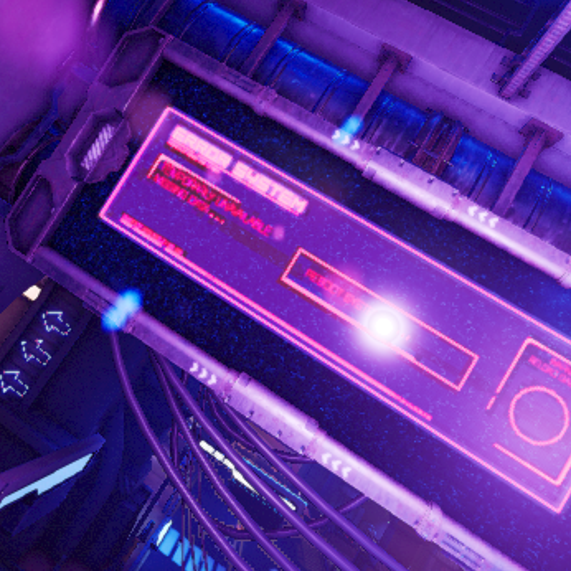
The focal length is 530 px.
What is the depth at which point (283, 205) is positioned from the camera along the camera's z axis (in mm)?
5775

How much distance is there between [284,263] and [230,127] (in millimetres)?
1657

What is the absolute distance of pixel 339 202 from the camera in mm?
5737

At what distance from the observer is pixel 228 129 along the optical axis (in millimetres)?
5798

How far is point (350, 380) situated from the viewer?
5.77 meters

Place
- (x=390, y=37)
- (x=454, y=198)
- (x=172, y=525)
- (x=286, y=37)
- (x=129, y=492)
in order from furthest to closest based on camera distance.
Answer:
(x=172, y=525)
(x=129, y=492)
(x=286, y=37)
(x=390, y=37)
(x=454, y=198)

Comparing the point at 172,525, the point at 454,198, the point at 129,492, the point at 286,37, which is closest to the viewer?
the point at 454,198

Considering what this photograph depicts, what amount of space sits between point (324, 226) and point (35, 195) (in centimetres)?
335

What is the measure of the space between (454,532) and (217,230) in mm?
3781

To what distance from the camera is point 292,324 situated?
19.0ft

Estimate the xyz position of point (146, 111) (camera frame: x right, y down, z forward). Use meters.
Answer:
(-1.64, -2.05, 5.85)

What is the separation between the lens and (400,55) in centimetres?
627

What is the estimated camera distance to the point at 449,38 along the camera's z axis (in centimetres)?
629

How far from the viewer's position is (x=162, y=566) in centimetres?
2860

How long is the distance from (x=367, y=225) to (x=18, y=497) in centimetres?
830

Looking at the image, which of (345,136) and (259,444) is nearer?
(345,136)

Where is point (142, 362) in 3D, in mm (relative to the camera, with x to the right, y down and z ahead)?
(-6218, 3145, 23127)

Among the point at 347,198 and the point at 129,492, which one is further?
the point at 129,492

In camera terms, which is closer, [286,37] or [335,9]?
[335,9]

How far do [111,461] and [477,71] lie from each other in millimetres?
21616

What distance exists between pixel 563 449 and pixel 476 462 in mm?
839

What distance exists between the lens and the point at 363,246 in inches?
226

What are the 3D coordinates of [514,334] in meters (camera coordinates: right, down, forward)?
(2.29, 0.44, 5.66)
